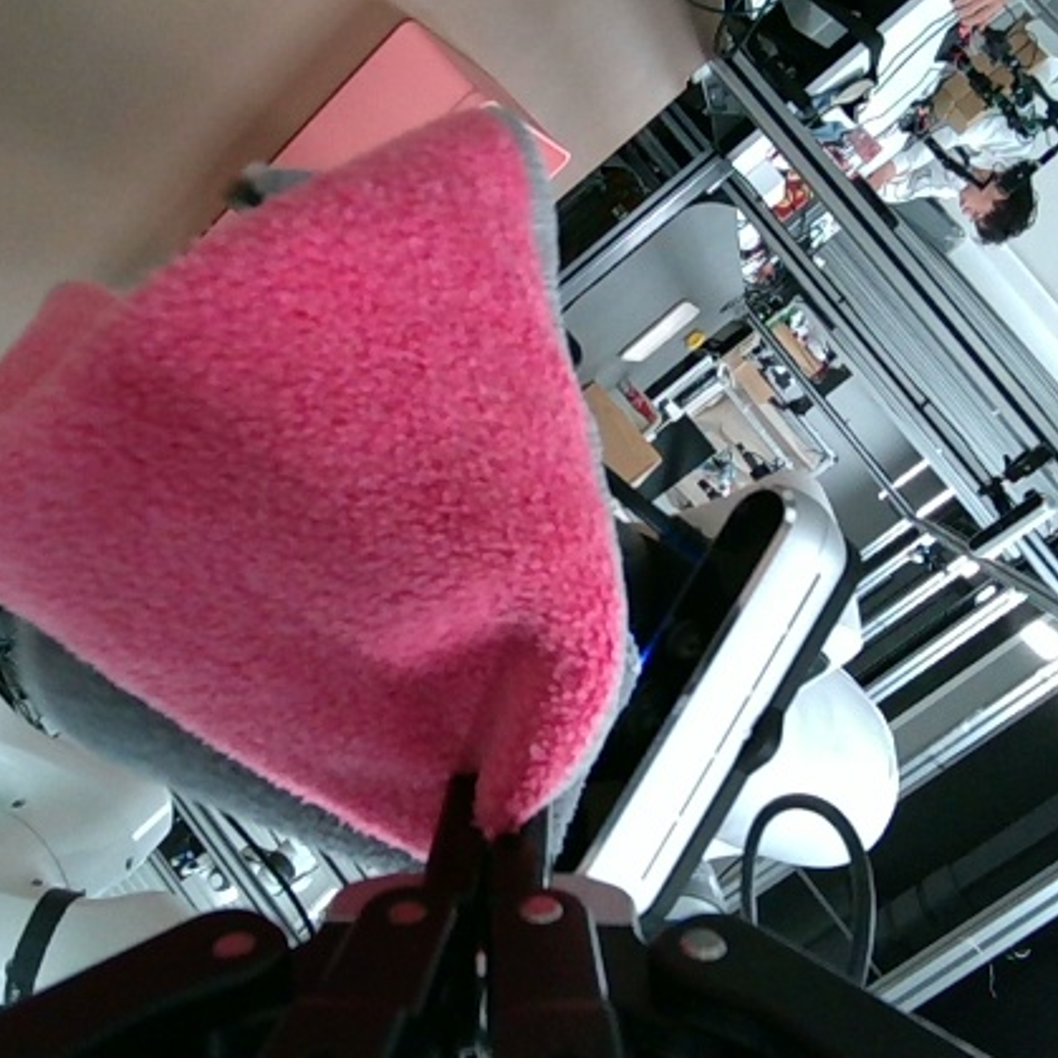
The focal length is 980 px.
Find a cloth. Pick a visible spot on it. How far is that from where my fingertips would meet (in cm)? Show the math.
Where the fingertips would meet: at (497, 832), depth ≈ 16.4 cm
Cloth: at (299, 478), depth ≈ 14.7 cm
Forward = object depth - fingertip depth = 14.7 - 16.4 = -1.7 cm
Right of the fingertips ≈ -2.9 cm
Down from the fingertips ≈ -6.0 cm
Straight-line distance = sqrt(forward^2 + right^2 + down^2) = sqrt((-1.7)^2 + (-2.9)^2 + (-6.0)^2) = 6.9 cm
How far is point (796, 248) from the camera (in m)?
1.678
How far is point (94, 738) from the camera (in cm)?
17.3
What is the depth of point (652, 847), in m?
0.216
